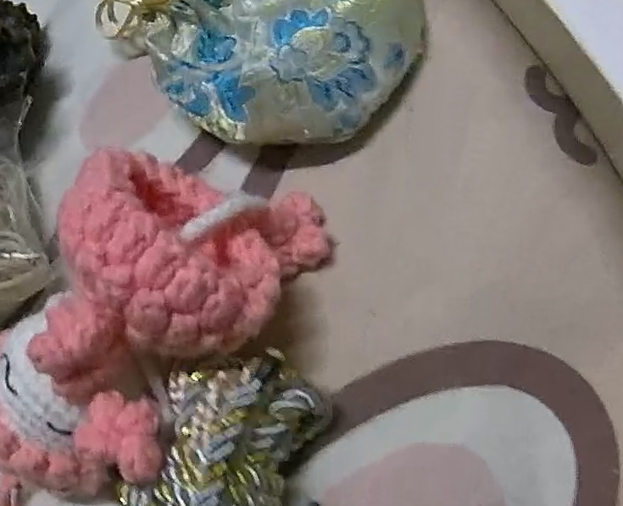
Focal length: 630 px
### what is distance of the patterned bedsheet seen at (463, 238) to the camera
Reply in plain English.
The estimated depth of the patterned bedsheet seen at (463, 238) from the camera is 6.8 in.

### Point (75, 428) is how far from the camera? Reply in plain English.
The distance between the lens and point (75, 428) is 5.8 in.

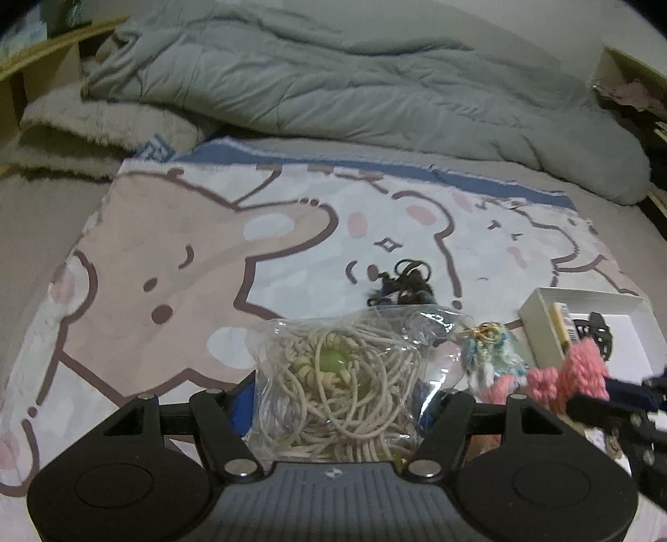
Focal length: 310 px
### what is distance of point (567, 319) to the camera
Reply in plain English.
The estimated depth of point (567, 319) from the camera is 11.3 in.

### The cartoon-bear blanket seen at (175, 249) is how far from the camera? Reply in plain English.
The distance between the lens and the cartoon-bear blanket seen at (175, 249) is 13.5 in.

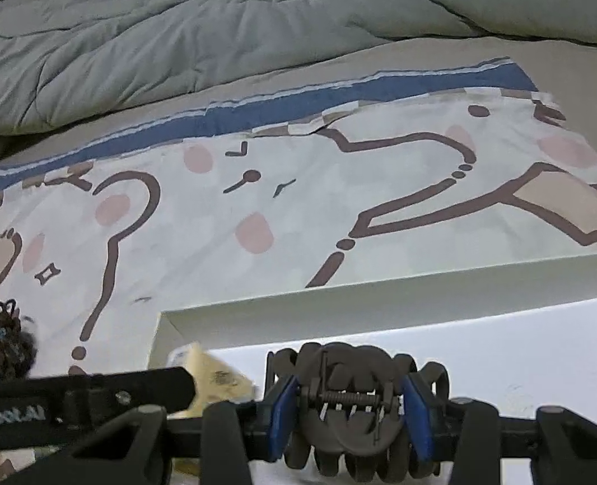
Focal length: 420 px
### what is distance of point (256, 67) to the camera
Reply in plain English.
The estimated depth of point (256, 67) from the camera is 22.6 in.

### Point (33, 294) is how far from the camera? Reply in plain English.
The distance between the lens and point (33, 294) is 13.8 in.

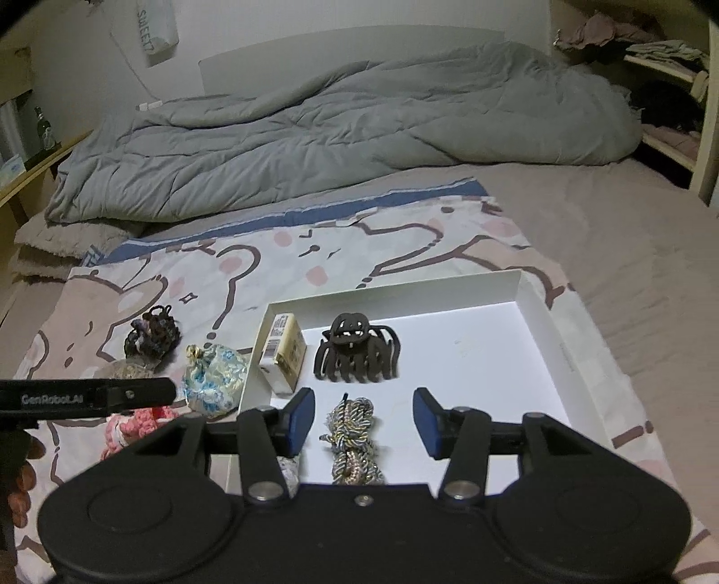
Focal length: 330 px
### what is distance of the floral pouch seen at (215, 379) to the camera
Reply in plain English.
The estimated depth of the floral pouch seen at (215, 379) from the camera is 13.6 in.

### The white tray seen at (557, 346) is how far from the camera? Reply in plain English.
The distance between the lens and the white tray seen at (557, 346) is 12.0 in.

